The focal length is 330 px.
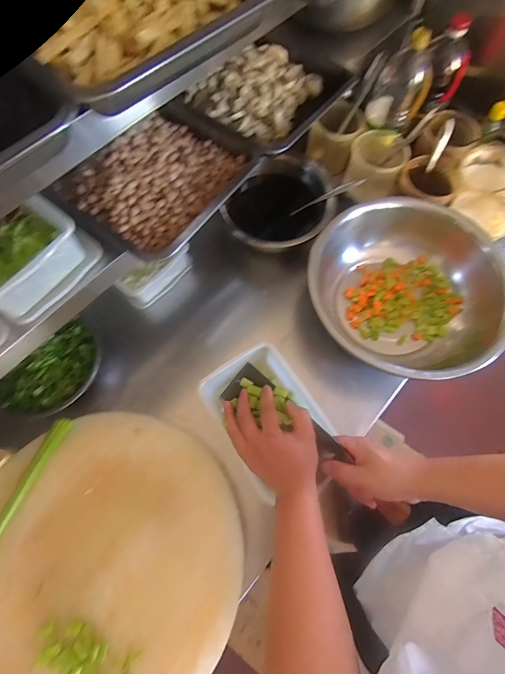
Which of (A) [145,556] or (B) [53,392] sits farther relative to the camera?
(B) [53,392]

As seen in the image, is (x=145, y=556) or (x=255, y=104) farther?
(x=255, y=104)

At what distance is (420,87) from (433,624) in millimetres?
945

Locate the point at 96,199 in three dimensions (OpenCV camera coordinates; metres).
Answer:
(-0.254, -0.224, 0.531)

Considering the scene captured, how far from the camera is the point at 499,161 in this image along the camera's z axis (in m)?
0.825

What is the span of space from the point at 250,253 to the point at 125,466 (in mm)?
558

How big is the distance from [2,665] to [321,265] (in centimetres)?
81.7

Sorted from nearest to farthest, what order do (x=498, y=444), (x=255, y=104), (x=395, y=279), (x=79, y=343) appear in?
(x=255, y=104)
(x=79, y=343)
(x=395, y=279)
(x=498, y=444)

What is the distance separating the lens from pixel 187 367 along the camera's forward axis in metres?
0.774

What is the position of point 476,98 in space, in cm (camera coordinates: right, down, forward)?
(61.5, -65.2, 89.3)

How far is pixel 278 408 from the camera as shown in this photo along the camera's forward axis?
499mm

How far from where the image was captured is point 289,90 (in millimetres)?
629

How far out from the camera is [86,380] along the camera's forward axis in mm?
647

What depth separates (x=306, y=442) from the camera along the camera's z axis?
0.469m

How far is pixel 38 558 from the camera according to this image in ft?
1.760

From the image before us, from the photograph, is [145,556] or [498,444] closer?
[145,556]

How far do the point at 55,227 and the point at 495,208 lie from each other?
914mm

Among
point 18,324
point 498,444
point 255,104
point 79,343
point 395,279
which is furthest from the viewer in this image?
point 498,444

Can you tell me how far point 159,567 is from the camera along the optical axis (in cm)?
53.7

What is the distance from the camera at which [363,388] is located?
0.814 m

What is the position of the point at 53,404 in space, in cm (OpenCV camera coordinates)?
(-37.4, 12.8, 61.3)

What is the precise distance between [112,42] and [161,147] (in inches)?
8.37

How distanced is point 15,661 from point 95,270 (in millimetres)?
609
